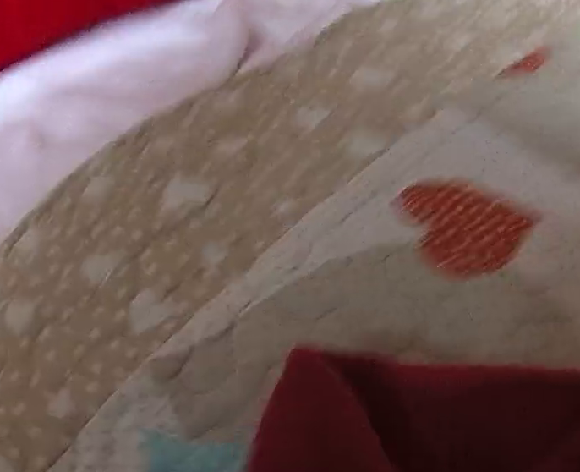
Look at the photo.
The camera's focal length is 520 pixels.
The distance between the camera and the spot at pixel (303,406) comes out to 10.4cm.
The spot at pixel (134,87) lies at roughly 26.7cm from the camera.
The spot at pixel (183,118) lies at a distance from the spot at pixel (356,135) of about 7.2cm.
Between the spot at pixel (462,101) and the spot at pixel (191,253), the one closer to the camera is the spot at pixel (191,253).
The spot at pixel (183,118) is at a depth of 21.1cm.
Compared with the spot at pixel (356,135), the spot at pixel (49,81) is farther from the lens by 10.4cm.
